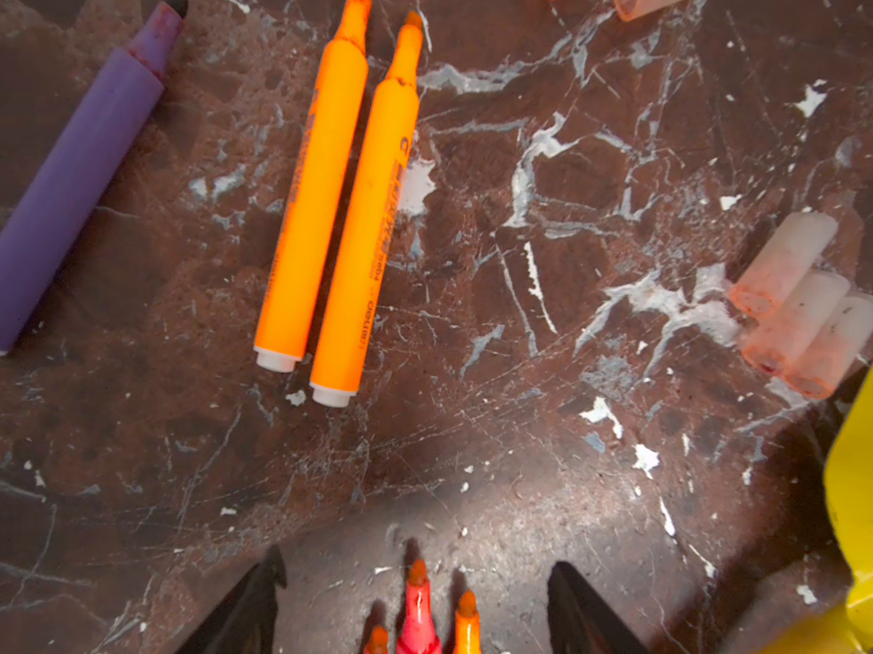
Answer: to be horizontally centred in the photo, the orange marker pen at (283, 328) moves right.
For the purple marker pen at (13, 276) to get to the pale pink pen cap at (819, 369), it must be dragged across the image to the right.
